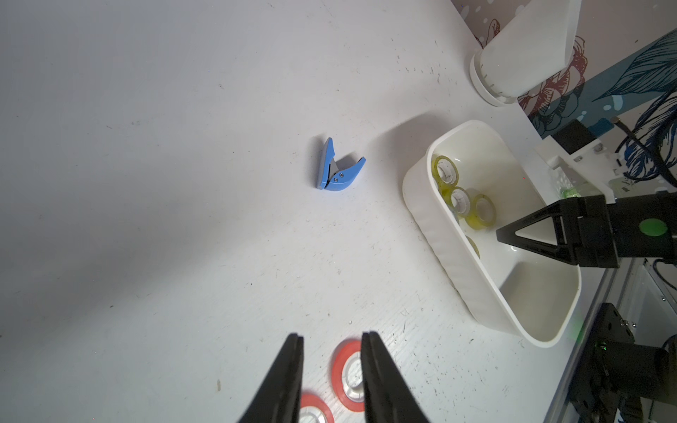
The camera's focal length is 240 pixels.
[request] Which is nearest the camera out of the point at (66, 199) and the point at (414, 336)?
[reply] the point at (66, 199)
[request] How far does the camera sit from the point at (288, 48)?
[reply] 0.320 m
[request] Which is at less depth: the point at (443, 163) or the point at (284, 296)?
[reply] the point at (284, 296)
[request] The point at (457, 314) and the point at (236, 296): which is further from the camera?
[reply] the point at (457, 314)
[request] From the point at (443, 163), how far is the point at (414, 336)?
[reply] 0.220 m
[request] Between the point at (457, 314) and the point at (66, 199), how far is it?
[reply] 0.410 m
